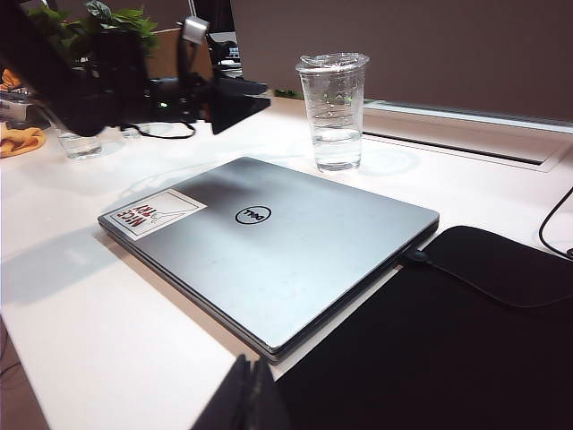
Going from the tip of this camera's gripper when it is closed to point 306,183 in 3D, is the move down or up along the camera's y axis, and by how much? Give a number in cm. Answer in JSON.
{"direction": "up", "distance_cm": 7.5}

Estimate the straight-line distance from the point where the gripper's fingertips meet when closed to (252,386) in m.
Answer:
0.007

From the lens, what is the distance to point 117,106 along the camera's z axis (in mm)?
508

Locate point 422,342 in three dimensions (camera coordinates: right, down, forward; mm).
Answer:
(91, 90, 285)

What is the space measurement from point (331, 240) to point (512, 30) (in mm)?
437

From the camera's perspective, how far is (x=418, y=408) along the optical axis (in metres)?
0.241

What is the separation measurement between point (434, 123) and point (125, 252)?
21.09 inches

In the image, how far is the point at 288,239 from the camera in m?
0.400

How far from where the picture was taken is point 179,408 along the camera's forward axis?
0.267 m

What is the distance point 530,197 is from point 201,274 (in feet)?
1.184

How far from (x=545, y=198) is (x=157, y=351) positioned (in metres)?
0.419

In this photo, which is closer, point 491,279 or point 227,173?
point 491,279

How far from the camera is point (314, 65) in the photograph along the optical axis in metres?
0.514

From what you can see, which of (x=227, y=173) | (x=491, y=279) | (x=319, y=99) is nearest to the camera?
(x=491, y=279)

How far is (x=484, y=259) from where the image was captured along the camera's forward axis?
1.175 ft

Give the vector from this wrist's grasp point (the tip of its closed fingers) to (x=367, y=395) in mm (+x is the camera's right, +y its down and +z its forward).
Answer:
(56, 75, 157)

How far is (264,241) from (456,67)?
469 millimetres

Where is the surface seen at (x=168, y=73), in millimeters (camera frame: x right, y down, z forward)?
(-327, -374, 1088)

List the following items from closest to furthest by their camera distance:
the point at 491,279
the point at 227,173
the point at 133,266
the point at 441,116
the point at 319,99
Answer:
1. the point at 491,279
2. the point at 133,266
3. the point at 319,99
4. the point at 227,173
5. the point at 441,116

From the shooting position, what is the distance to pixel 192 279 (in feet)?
1.188

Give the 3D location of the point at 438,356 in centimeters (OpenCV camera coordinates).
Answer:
(9.8, 9.5, 27.3)

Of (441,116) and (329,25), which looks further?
(329,25)

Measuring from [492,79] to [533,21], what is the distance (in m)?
0.095

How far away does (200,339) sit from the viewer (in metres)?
0.318

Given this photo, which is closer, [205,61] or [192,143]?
[192,143]

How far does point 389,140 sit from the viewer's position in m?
0.659

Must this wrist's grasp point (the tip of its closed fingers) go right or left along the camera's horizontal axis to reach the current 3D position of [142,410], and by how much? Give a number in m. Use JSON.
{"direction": "left", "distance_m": 0.089}
